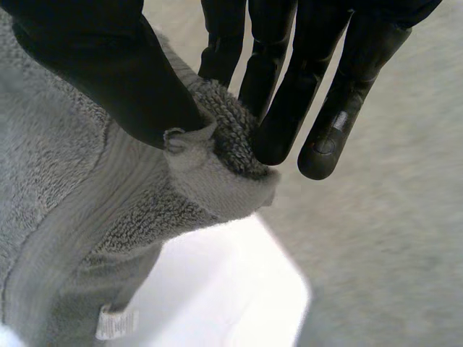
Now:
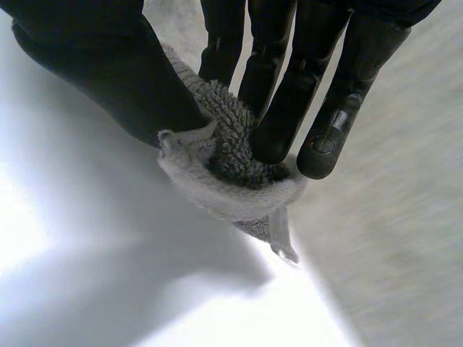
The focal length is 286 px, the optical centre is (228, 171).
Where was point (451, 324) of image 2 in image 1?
[344, 209]
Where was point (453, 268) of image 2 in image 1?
[344, 170]
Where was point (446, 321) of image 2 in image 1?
[341, 207]
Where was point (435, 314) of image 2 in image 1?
[334, 204]
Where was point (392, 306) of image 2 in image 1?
[308, 204]
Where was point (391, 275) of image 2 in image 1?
[306, 182]
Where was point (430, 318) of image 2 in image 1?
[331, 207]
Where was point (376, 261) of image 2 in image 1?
[295, 174]
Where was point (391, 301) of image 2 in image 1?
[306, 201]
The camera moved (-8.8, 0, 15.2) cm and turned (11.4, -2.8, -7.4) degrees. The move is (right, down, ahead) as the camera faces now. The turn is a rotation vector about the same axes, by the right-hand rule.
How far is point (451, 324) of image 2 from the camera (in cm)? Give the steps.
In image 1: (344, 209)
Lens distortion: small
With the camera's turn undone = (344, 209) rotated by (-11.4, 2.8, 7.4) degrees = (357, 288)
Disparity in x = 357 − 451 = -94 px
Pixels from centre = 357 − 228 = 129 px
Depth = (focal length × move right − pixels from centre × move ahead) ÷ disparity = (286 × (-8.8) − 129 × 15.2) ÷ (-94) = (-2516.8 − 1960.8) ÷ (-94) = -4477.6 ÷ (-94) = 47.6 cm
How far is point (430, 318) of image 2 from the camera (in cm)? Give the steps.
In image 1: (331, 207)
Lens distortion: small
With the camera's turn undone = (331, 207) rotated by (-11.4, 2.8, 7.4) degrees = (343, 283)
Disparity in x = 343 − 430 = -87 px
Pixels from centre = 343 − 228 = 115 px
Depth = (focal length × move right − pixels from centre × move ahead) ÷ disparity = (286 × (-8.8) − 115 × 15.2) ÷ (-87) = (-2516.8 − 1748) ÷ (-87) = -4264.8 ÷ (-87) = 49.0 cm
